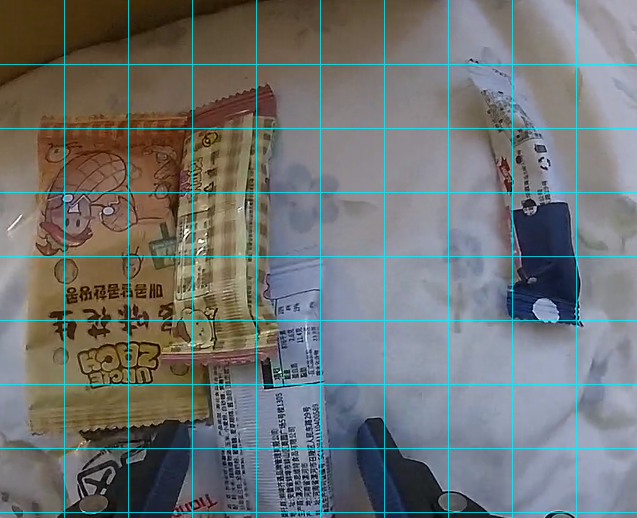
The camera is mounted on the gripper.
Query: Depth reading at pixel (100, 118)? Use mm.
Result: about 120 mm
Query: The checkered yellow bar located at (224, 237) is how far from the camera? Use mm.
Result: about 113 mm
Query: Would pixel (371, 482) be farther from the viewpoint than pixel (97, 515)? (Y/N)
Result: Y
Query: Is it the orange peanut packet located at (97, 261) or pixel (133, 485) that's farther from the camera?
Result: the orange peanut packet located at (97, 261)
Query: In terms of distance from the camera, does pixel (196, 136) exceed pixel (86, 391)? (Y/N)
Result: Y
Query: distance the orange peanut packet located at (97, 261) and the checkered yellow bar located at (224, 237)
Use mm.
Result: about 41 mm
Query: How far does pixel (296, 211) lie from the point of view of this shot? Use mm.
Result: about 127 mm
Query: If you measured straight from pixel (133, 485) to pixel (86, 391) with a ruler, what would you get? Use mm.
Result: about 44 mm
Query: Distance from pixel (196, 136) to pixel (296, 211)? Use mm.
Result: about 45 mm
